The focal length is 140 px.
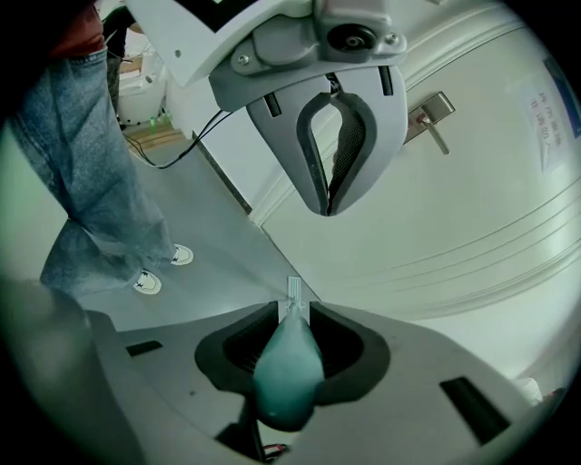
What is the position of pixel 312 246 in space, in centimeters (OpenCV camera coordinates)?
(14.0, 9.6, 89.8)

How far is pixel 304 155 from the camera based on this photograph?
83 millimetres

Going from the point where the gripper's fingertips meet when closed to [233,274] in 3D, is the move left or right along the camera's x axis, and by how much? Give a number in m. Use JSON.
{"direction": "left", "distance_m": 0.395}

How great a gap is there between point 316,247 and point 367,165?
0.82 metres

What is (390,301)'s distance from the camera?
702 millimetres

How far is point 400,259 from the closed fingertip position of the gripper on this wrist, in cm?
70.5

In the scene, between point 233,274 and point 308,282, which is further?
point 308,282

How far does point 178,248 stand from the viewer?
0.74m

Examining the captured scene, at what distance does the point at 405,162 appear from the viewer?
0.38 meters

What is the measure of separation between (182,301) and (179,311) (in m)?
0.06

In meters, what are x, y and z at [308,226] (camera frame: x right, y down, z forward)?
(0.101, -0.034, 0.835)

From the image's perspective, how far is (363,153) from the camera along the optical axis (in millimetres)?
80

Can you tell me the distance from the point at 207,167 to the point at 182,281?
3.171ft

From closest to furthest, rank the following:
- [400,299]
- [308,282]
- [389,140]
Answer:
[389,140] < [400,299] < [308,282]

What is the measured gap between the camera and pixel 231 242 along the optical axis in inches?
37.92

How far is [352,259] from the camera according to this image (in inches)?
29.51

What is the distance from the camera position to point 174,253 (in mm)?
706

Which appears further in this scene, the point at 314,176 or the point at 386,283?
the point at 386,283

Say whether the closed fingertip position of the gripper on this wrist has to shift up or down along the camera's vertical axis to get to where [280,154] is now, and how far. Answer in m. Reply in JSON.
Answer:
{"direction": "up", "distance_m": 0.106}

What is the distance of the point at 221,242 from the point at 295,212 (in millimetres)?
568

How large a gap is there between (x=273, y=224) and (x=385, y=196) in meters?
0.76

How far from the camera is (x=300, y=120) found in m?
0.07

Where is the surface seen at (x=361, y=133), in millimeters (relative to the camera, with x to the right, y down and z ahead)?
(48, -67, 76)

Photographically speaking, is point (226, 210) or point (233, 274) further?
point (226, 210)

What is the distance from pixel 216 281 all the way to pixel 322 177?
0.95 metres

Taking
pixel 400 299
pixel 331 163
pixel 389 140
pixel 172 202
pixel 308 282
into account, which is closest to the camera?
pixel 389 140

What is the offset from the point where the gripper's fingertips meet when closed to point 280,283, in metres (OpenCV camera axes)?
(-0.086, 0.360, 0.947)
